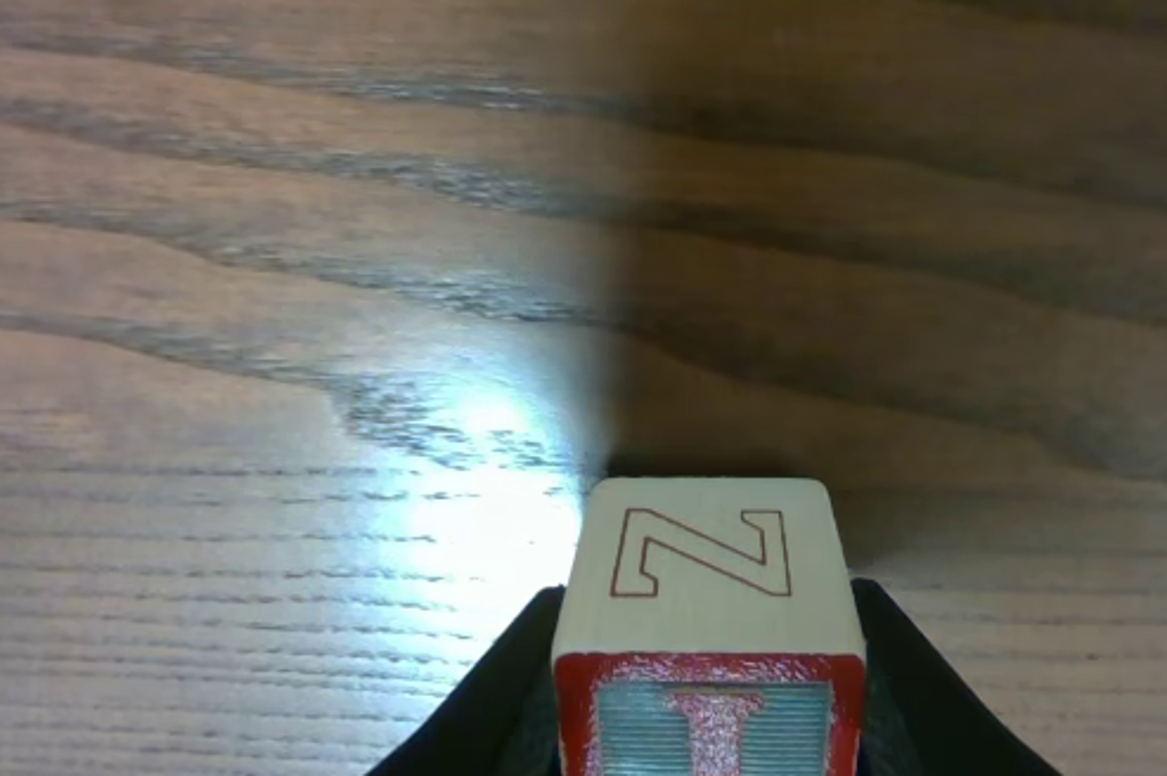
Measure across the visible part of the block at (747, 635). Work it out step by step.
Physical size ≈ 2.9 cm
Edge pixels: (557, 635), (860, 635)
Size in the image = 860 − 557 = 303 px
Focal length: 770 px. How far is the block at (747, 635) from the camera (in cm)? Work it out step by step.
Distance from the camera = focal length × physical size ÷ size in the image = 770 × 2.9 ÷ 303 = 7.4 cm
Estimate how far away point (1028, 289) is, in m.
0.093
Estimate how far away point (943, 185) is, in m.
0.090
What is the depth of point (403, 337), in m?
0.098
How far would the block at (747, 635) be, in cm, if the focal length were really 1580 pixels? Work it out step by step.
Distance from the camera = focal length × physical size ÷ size in the image = 1580 × 2.9 ÷ 303 = 15.1 cm
